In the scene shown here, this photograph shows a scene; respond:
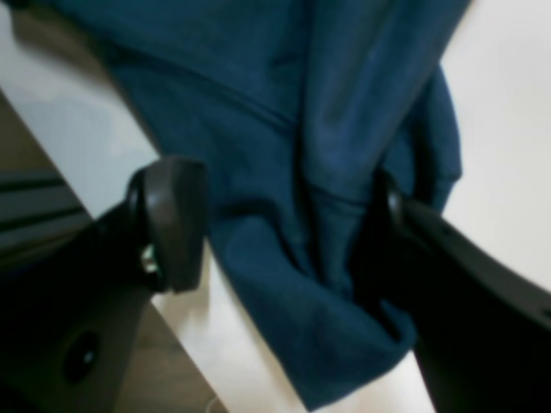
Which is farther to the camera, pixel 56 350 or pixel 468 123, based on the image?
pixel 468 123

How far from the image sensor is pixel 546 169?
0.109m

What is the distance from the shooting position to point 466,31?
0.343ft

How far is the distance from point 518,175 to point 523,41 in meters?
0.045

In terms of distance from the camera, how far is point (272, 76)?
0.111 m

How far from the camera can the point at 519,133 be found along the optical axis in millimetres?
108

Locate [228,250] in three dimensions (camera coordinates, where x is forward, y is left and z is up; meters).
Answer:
(0.113, 0.017, -0.016)

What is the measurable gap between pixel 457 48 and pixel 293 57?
5.5 centimetres

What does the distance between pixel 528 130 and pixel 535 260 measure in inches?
1.86

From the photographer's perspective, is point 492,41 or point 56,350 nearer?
point 56,350

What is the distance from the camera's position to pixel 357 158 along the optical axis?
100mm

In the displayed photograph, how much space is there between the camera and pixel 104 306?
0.233ft

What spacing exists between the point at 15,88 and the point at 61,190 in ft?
0.509

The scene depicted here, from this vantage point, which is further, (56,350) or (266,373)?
(266,373)

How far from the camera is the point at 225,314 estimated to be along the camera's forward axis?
0.444 ft

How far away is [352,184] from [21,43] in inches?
5.71

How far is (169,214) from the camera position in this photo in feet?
0.265

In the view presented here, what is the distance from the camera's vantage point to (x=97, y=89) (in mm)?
127

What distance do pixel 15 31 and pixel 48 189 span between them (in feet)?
0.524

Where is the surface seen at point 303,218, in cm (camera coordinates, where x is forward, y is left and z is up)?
(11.2, -1.0, -0.4)

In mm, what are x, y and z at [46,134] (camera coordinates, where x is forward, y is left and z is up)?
(131, 96, 30)
